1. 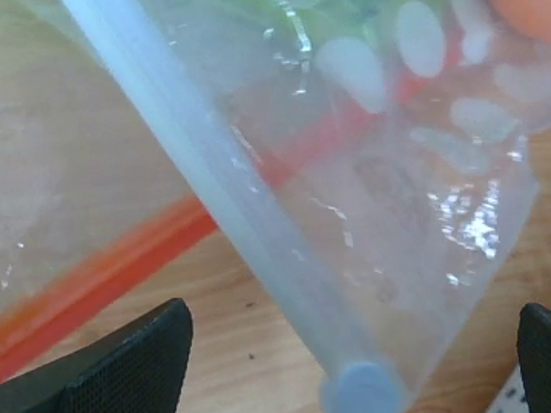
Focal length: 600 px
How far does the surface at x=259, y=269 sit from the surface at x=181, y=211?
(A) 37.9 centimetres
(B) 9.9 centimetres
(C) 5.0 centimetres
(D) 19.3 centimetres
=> C
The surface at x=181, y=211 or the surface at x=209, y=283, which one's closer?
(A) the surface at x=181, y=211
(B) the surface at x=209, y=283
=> A
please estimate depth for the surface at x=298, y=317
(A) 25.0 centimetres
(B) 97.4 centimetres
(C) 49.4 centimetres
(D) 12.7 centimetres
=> D
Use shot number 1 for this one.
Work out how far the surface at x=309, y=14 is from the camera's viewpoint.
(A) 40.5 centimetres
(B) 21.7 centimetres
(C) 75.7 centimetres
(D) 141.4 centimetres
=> B
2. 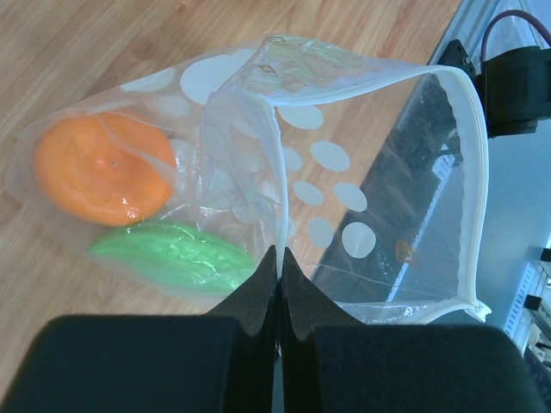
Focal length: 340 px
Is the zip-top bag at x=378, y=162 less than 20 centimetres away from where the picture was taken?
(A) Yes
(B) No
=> B
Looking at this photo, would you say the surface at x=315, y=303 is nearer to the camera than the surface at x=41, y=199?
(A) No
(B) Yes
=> B
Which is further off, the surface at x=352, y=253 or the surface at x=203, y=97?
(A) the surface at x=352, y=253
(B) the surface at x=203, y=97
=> A
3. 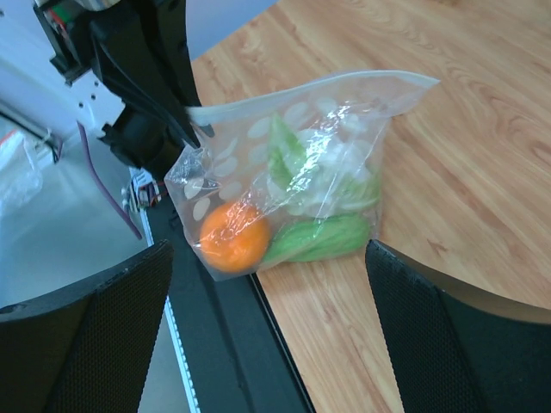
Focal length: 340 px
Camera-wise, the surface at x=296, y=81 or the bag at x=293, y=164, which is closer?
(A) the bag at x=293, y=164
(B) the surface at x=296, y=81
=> A
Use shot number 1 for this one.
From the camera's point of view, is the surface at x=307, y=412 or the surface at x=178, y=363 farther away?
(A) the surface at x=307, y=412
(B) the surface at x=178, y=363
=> A
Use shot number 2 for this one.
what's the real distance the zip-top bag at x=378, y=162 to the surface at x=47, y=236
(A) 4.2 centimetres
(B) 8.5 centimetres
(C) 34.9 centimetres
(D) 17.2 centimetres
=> C
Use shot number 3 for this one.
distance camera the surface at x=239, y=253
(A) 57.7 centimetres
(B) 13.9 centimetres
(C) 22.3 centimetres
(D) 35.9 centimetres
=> D
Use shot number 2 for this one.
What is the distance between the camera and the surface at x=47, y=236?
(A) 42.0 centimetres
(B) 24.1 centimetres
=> B
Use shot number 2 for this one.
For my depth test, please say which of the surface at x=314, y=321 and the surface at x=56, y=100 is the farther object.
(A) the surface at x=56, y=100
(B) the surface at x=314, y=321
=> A
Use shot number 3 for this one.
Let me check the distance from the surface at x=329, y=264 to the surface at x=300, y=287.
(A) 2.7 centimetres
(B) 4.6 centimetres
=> B
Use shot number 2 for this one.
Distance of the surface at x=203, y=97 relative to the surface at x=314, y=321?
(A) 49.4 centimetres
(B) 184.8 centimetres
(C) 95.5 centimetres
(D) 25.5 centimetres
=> D
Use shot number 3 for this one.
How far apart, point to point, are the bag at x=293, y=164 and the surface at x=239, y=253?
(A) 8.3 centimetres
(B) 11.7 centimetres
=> B
